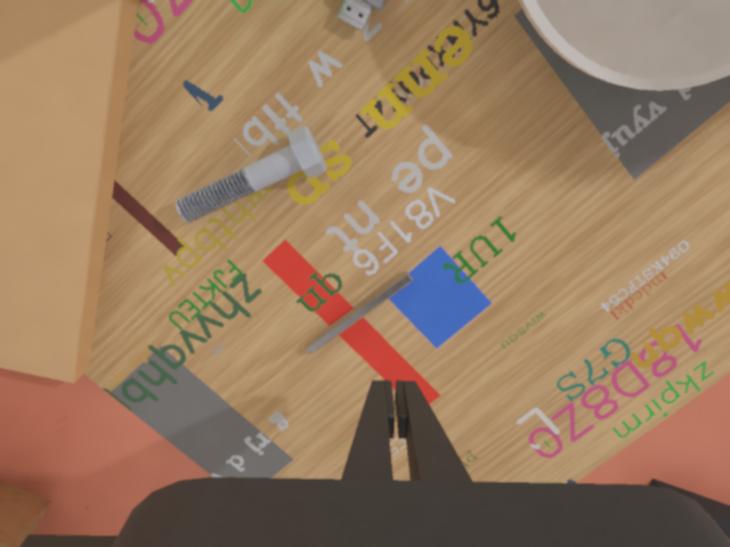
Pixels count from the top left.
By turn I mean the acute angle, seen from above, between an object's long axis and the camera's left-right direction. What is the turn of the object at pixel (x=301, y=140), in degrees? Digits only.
25
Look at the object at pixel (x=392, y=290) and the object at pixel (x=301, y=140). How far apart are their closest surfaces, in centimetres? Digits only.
4.1
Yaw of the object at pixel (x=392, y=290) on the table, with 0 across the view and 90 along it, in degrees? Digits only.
37
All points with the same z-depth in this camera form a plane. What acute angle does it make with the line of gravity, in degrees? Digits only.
72
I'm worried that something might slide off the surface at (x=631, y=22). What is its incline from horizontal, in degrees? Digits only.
0
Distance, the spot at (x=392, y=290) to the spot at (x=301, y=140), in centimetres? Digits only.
5.6
